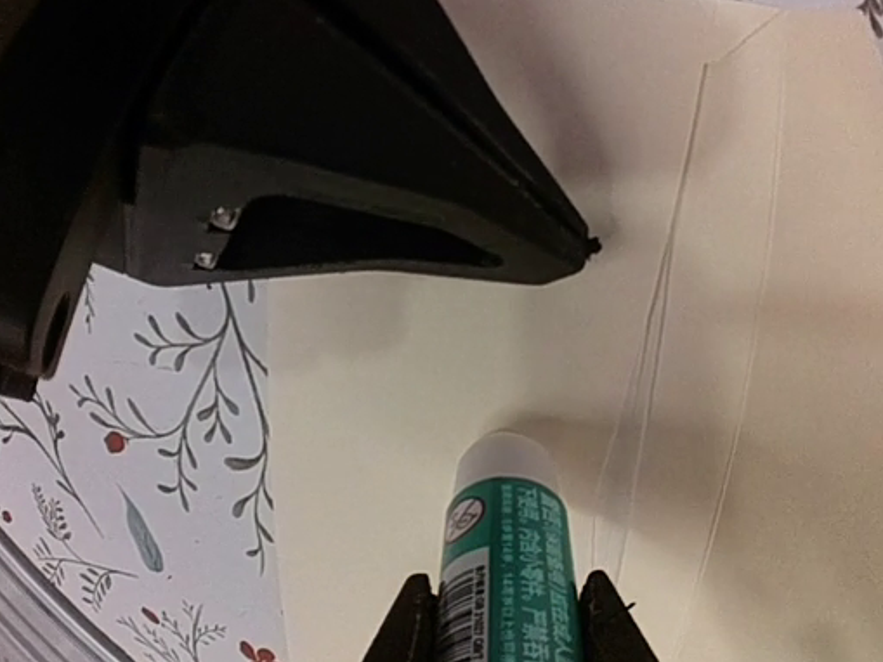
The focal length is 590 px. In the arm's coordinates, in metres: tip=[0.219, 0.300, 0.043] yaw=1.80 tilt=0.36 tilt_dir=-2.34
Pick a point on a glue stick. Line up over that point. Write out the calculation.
Glue stick: at (502, 515)
Going straight down, the gripper lands at: (539, 502)
Offset right in the picture: about -0.001 m
Offset up in the picture: about 0.016 m (as if seen from straight overhead; perspective puts the point's pixel below the landing spot)
Picture right, in the arm's axes = (cos(yaw), sin(yaw)) = (cos(1.80), sin(1.80)) = (-0.227, 0.974)
Picture up, in the arm's axes = (-sin(yaw), cos(yaw)) = (-0.974, -0.227)
Move = offset right * picture right + offset up * picture up = -0.001 * (-0.227, 0.974) + 0.016 * (-0.974, -0.227) = (-0.015, -0.005) m
Goal = tip + move = (0.219, 0.300) + (-0.015, -0.005) = (0.204, 0.295) m
Distance to move = sqrt((-0.015)^2 + (-0.005)^2) = 0.016 m
Lined up already (within 0.02 m)? 0.016 < 0.02, so yes
